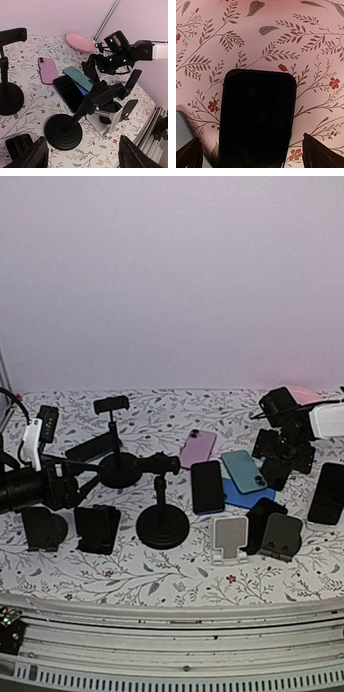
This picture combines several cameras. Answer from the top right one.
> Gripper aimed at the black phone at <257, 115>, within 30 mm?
yes
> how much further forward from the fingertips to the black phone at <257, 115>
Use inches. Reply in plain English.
In the pointing direction, the distance still to close between the jaws and the black phone at <257, 115> is 1.0 in.
